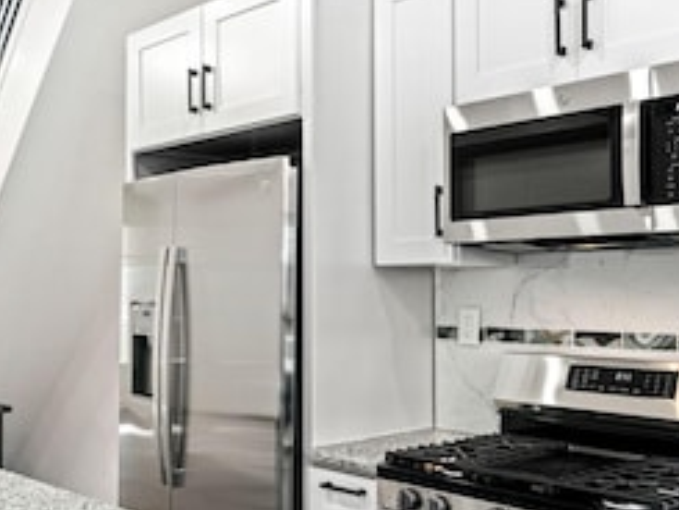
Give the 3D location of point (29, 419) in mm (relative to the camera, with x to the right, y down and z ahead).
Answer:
(-1917, 1017, 5464)

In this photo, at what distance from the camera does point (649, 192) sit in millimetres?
2385

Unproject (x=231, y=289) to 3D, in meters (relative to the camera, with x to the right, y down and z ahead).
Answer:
(-0.35, 0.11, 2.94)

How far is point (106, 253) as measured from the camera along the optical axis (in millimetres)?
4761

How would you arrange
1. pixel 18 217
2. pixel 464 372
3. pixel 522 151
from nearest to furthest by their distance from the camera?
pixel 522 151 < pixel 464 372 < pixel 18 217

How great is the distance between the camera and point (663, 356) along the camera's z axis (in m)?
2.71

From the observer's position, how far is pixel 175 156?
3580 millimetres

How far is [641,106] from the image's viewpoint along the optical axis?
2413 millimetres

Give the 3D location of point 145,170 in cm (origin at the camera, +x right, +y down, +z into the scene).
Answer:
(-77, -33, 359)

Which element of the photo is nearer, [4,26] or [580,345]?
[580,345]

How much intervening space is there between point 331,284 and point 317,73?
641mm

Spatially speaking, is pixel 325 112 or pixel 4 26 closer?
pixel 325 112

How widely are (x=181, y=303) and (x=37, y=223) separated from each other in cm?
158

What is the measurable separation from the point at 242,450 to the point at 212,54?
4.37ft

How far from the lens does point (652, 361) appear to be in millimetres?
2696

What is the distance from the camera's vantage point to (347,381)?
115 inches

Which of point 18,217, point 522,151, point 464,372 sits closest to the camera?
point 522,151

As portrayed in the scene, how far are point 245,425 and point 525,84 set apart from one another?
50.4 inches

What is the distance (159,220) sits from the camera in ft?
10.4

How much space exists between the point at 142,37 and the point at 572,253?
173 cm

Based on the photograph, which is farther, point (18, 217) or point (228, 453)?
point (18, 217)

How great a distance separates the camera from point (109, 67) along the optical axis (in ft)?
13.2

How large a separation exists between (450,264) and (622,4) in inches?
32.9
